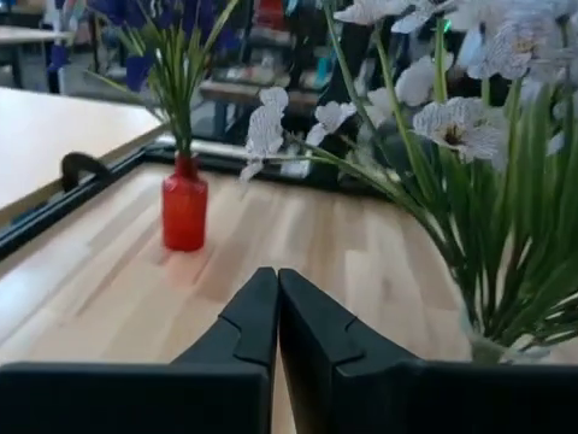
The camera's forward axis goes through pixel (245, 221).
Estimate the offset from the camera to the white blossom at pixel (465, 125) in inches, expressed along x right, y down, z forward.
Answer: (3.5, -1.5, 6.2)
In inches, what is the displacement from the camera's optical center to the small red vase? Use the axes x right, y down, z forward.
Answer: (-3.0, -1.6, 19.3)
